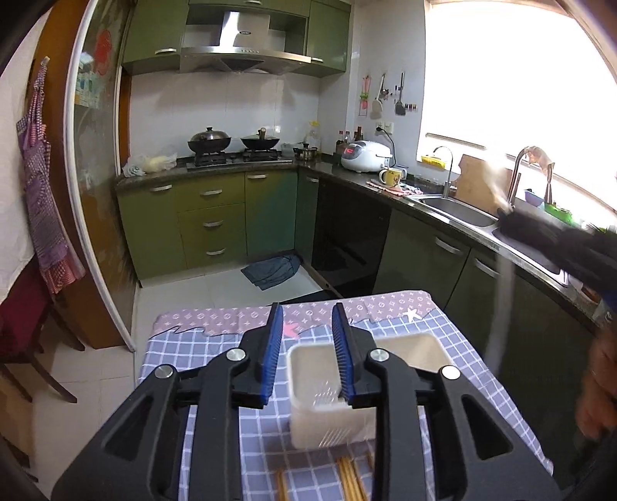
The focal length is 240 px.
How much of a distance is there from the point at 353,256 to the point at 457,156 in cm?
89.9

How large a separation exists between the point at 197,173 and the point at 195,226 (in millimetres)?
355

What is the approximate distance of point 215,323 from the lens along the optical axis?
1.296ft

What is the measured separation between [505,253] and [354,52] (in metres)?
1.91

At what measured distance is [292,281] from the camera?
1740mm

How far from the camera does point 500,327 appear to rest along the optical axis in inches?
22.86

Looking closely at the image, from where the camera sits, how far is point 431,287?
861 millimetres

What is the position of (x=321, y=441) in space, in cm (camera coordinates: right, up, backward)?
(1.6, -20.6, -19.7)

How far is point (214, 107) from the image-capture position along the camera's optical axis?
156.8 centimetres

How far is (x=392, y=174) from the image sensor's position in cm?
110.9

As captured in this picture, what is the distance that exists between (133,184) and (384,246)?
147.8 cm

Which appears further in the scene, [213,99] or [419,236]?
[213,99]

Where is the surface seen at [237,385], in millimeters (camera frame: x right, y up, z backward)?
(-23, -44, -67)

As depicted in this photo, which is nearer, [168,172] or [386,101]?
[168,172]

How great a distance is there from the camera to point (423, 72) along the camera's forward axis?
1.08 m

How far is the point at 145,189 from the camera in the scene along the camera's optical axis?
1.18m

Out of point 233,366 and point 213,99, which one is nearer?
point 233,366

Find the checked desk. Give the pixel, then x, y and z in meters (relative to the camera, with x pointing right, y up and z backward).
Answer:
(459, 343), at (0.302, -0.180, -0.371)
